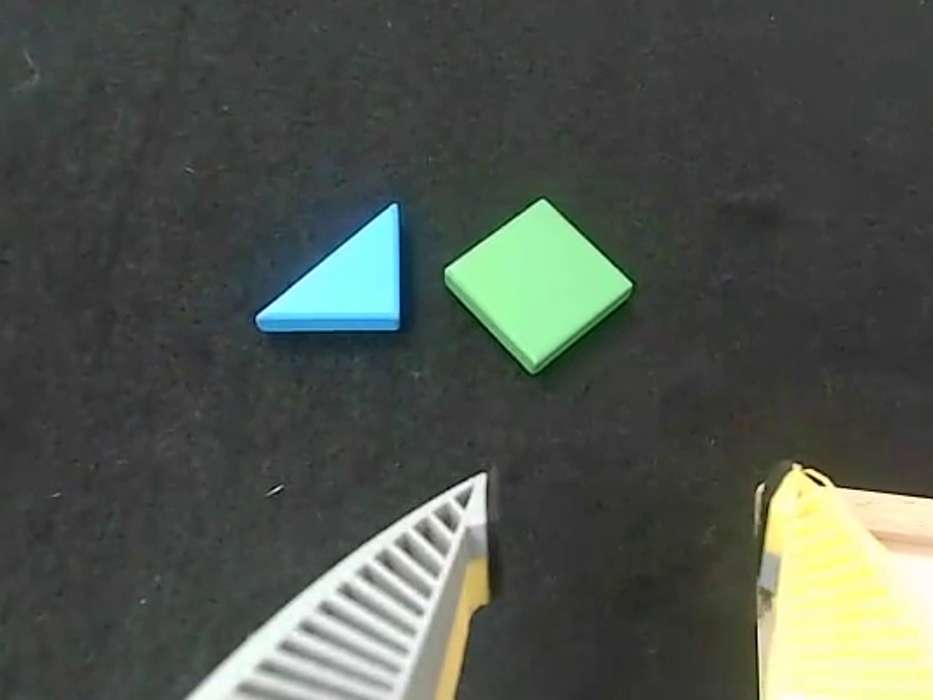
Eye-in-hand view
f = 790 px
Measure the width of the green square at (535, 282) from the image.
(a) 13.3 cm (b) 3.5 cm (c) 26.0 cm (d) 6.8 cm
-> b
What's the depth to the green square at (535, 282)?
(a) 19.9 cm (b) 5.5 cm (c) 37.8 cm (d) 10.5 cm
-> a
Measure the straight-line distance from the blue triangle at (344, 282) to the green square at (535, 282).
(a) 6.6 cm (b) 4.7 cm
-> b
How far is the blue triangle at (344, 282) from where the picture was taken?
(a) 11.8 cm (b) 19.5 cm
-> b
